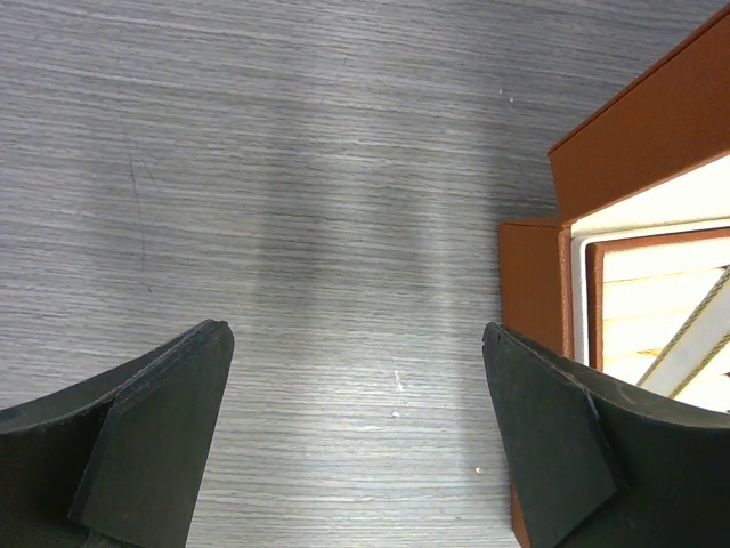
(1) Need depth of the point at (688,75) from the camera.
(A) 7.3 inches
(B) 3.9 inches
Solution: (B) 3.9 inches
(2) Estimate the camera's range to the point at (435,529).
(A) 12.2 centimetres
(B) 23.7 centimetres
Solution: (B) 23.7 centimetres
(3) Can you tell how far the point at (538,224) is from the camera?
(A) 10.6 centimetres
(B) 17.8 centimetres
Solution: (B) 17.8 centimetres
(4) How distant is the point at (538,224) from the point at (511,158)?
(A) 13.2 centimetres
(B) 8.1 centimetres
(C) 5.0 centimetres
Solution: (C) 5.0 centimetres
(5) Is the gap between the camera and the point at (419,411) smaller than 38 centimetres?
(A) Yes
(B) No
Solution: (A) Yes
